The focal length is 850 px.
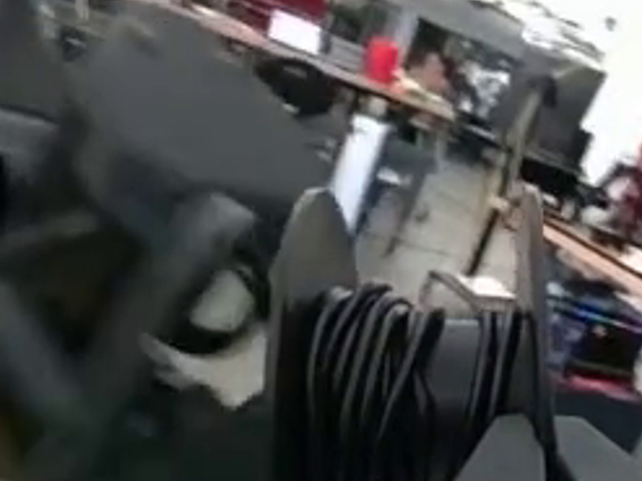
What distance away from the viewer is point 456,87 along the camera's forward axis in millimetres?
5142

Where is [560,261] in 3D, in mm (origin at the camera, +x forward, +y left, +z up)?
(3565, -1051, -87)

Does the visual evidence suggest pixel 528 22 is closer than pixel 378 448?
No

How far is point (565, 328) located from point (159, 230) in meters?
3.246

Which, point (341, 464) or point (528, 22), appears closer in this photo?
point (341, 464)

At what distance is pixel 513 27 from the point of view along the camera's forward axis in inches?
204.92

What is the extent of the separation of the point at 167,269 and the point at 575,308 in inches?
129.00

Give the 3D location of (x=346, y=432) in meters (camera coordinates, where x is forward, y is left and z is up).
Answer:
(0.122, -0.004, -0.028)

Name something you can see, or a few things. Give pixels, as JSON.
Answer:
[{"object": "cords", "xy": [385, 417]}]

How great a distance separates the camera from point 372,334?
0.408 feet

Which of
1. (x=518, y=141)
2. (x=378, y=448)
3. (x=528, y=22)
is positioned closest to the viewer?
(x=378, y=448)

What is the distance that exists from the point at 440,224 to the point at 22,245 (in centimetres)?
491.6

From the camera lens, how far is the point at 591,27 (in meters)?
5.072

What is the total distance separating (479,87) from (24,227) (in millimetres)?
5081

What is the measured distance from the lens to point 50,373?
0.734 ft

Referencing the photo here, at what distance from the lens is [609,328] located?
10.280 feet

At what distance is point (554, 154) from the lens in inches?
151.98

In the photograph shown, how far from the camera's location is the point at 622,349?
312.6 centimetres
